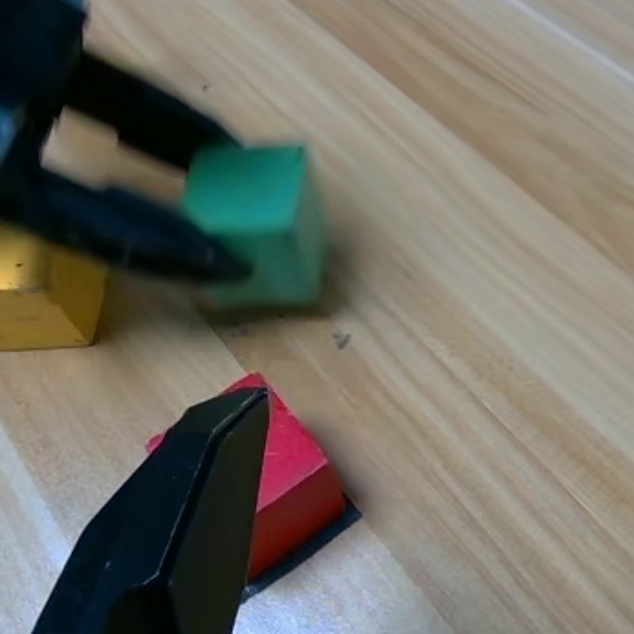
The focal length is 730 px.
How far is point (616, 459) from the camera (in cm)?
23.8
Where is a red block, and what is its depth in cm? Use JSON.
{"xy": [303, 499], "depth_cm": 21.2}
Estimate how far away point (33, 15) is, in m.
0.208
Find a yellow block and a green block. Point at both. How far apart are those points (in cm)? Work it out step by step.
Yellow block: pixel (26, 294), depth: about 24.3 cm
Green block: pixel (253, 198), depth: about 24.1 cm
Gap in the image plane: about 8.4 cm
Depth gap = 24.3 - 24.1 = 0.2 cm
Total distance = sqrt(gap in the image plane^2 + depth gap^2) = sqrt(8.4^2 + 0.2^2) = 8.4 cm
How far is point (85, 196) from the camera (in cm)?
21.5
